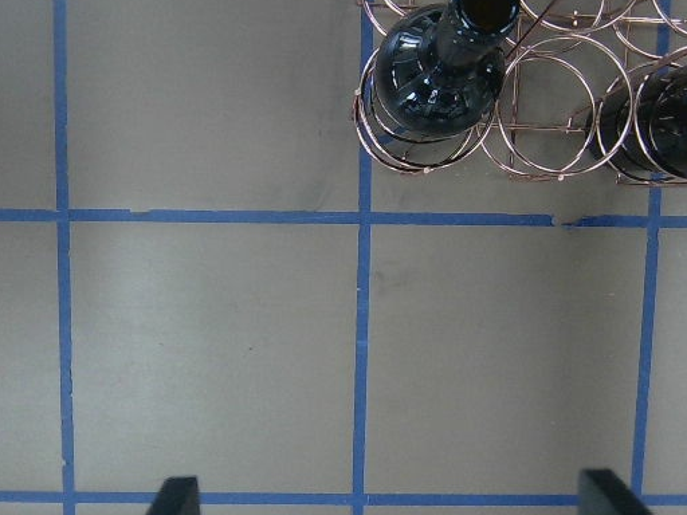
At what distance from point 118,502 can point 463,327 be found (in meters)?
0.33

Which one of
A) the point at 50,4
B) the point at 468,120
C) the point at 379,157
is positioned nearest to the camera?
the point at 468,120

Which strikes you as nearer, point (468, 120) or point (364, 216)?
point (468, 120)

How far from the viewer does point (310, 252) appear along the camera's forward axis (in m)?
0.51

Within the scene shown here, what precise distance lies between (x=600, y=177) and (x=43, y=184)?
45.3cm

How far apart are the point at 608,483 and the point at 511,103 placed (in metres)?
0.41

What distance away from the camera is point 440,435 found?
527 mm

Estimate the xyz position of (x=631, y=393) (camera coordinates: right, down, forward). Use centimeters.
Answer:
(24.4, 11.6, 52.5)

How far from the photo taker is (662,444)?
1.740 ft

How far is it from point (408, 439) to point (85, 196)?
13.19 inches

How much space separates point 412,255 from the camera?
0.51m

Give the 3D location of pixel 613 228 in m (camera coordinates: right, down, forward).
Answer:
(0.223, -0.024, 0.511)

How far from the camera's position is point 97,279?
0.51m

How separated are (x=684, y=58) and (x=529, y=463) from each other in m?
0.36

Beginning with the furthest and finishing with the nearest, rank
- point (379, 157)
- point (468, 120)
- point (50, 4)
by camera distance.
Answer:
point (50, 4)
point (379, 157)
point (468, 120)

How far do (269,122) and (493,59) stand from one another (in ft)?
0.74

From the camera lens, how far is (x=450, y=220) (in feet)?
1.67

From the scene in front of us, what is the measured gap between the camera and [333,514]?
0.53 metres

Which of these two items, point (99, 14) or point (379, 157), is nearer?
point (379, 157)

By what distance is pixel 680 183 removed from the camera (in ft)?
1.37

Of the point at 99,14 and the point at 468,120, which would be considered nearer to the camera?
the point at 468,120

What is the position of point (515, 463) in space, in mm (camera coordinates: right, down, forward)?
(147, 176, 531)

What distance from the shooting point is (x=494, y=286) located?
51.5 cm
